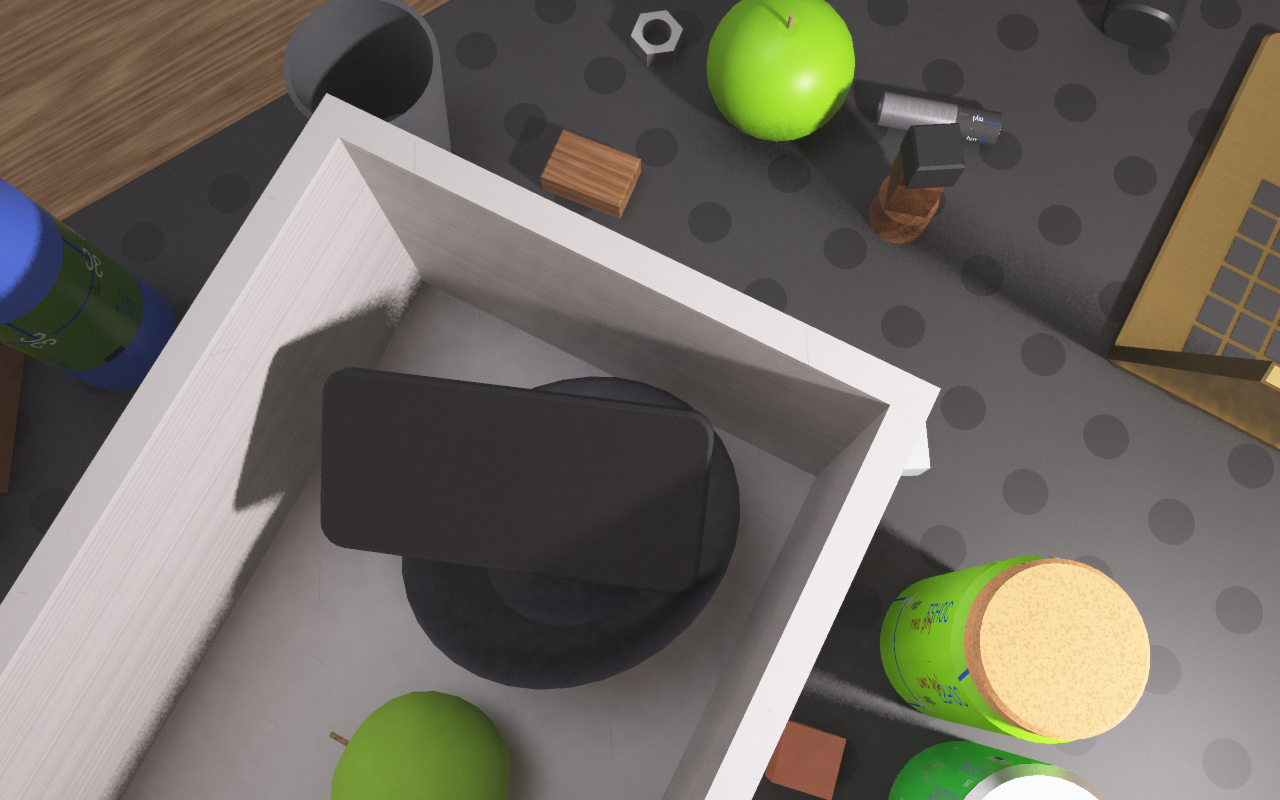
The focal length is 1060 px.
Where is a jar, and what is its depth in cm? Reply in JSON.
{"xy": [1019, 649], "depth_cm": 38.4}
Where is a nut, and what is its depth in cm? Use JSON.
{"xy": [656, 26], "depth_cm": 60.2}
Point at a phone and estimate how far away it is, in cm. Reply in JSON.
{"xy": [515, 478], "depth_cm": 42.4}
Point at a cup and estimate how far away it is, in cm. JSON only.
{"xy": [370, 65], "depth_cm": 55.1}
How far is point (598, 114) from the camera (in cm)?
59.7
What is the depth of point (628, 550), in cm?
42.5
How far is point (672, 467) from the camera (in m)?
0.414
